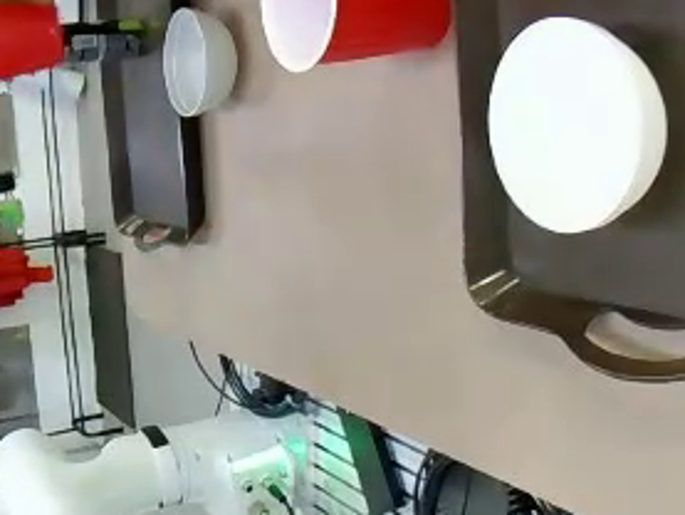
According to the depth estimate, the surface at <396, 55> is 67.8 centimeters from the camera.
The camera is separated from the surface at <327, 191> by 79.1 centimeters.
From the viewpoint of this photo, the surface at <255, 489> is 117.6 centimeters away.
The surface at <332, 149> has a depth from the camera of 77.4 centimeters.
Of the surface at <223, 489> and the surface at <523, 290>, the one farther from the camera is the surface at <223, 489>.
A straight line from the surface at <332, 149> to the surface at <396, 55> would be 12.5 centimeters long.
